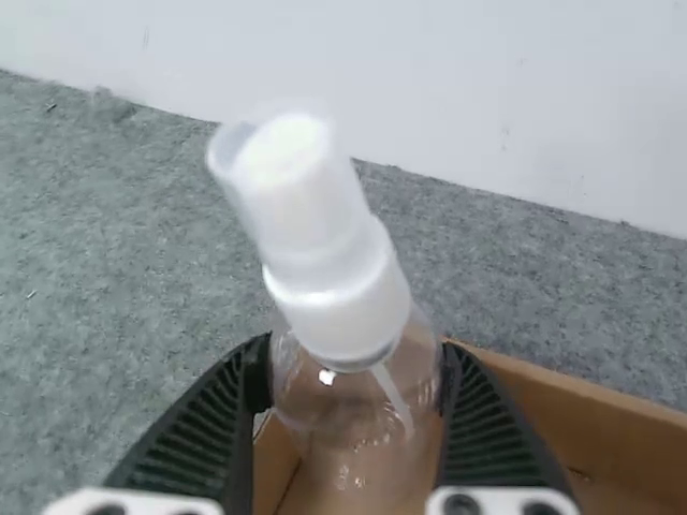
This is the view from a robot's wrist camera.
Operator: Which is closer to the camera if you compare the surface at (589,494) and the surface at (529,122)? Answer in a sentence.
Robot: Comparing the surface at (589,494) with the surface at (529,122), the nearer to the camera is the surface at (589,494).
Operator: The surface at (100,115) is how far from the camera? Answer in a sentence.
Robot: The z-distance from the camera to the surface at (100,115) is 13.3 inches.
Operator: camera to the surface at (129,384) longer than camera to the surface at (292,54)? Return a boolean.
Robot: False
Operator: does the surface at (166,39) exceed 6.6 inches in distance from the camera
Return a boolean.
Robot: True
Operator: For this image, is the surface at (158,126) less than 30 inches away from the camera? Return a boolean.
Robot: True
Operator: Please estimate how far the surface at (100,115) lies from the surface at (292,54). Answer in a sentence.
Robot: The distance of the surface at (100,115) from the surface at (292,54) is about 6.2 inches.
Operator: So how far is the surface at (529,122) from the surface at (158,126)? Answer in a sentence.
Robot: Going straight from the surface at (529,122) to the surface at (158,126) covers 9.3 inches.
